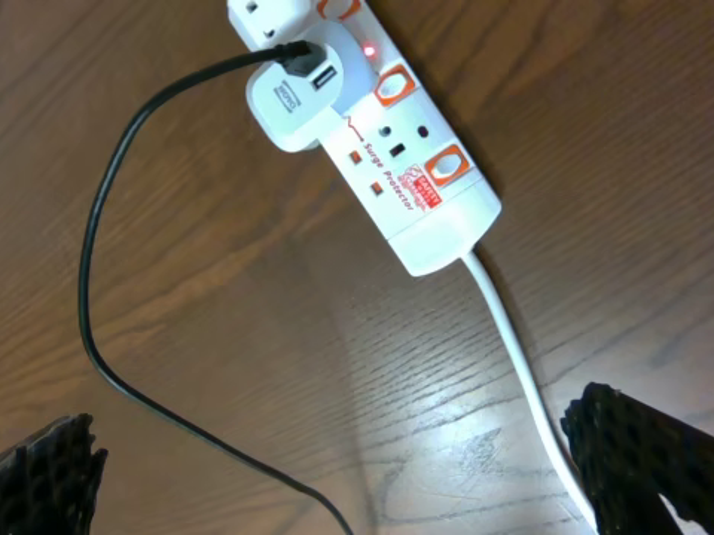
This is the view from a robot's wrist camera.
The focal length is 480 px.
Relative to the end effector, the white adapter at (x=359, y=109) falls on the right.
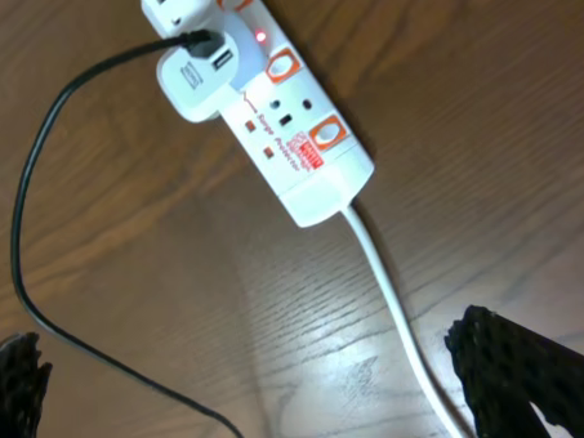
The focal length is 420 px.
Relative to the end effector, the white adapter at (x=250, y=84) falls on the right.
